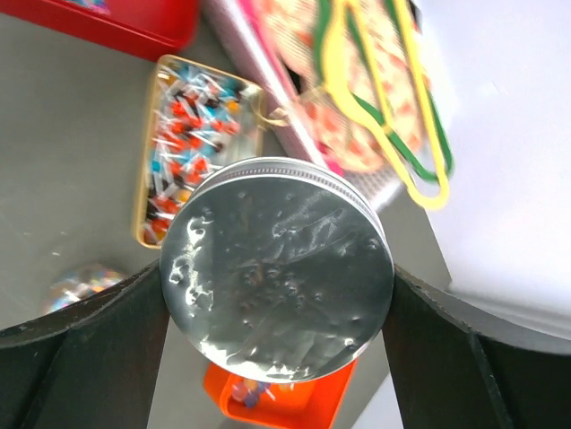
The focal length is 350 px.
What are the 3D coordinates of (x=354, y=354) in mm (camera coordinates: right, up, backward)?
(25, -51, -128)

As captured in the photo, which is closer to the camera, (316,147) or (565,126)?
(316,147)

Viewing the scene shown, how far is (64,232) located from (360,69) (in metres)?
0.358

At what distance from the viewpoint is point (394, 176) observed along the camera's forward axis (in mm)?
458

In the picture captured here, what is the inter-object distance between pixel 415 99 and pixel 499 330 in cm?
42.5

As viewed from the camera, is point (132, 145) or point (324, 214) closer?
point (324, 214)

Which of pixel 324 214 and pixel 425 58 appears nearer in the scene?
pixel 324 214

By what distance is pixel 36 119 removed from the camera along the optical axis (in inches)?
12.72

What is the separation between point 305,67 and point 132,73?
185 mm

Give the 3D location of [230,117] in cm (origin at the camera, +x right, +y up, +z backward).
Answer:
(-6.5, 11.6, -41.9)

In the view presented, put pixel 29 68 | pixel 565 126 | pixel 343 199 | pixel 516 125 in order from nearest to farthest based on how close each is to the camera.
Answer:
pixel 343 199 → pixel 29 68 → pixel 565 126 → pixel 516 125

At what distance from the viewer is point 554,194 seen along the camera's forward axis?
0.488 metres

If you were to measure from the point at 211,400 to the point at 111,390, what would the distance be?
1.309 feet

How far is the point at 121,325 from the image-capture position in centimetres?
9.4

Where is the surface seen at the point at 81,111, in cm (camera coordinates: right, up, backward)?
(-20.2, 10.1, -34.4)

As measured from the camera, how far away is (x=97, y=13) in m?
0.300

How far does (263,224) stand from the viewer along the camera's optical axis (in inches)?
4.52

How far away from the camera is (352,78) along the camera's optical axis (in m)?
0.402

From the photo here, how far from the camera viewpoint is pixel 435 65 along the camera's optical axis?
49.0 cm

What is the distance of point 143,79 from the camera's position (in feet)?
1.232

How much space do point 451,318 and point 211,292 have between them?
0.078m

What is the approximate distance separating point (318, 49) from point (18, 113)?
0.295 metres

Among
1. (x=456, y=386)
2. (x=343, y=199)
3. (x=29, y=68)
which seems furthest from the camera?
(x=29, y=68)
